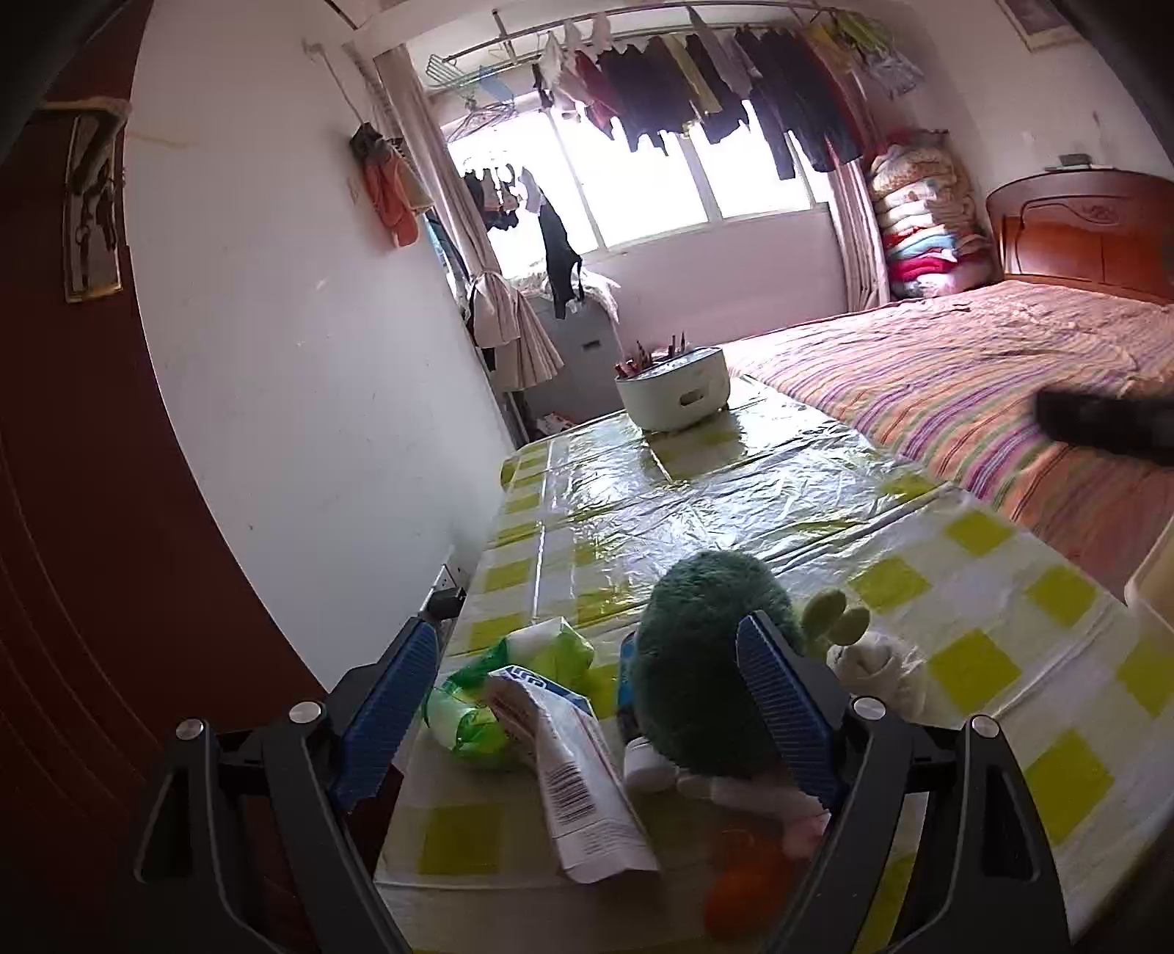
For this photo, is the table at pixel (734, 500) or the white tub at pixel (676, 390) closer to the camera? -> the table
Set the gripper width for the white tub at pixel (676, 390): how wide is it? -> 12.2 cm
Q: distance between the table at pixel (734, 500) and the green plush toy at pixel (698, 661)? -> 37.0 cm
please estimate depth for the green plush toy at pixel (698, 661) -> 16.8 cm
